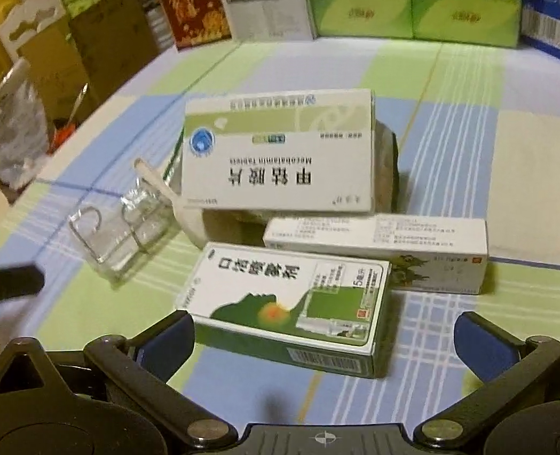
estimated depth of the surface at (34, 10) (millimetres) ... 1123
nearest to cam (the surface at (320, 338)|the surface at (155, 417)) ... surface at (155, 417)
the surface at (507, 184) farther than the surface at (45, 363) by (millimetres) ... 186
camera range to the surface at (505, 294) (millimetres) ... 205
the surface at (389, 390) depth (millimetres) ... 189
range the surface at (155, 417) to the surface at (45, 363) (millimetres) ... 30
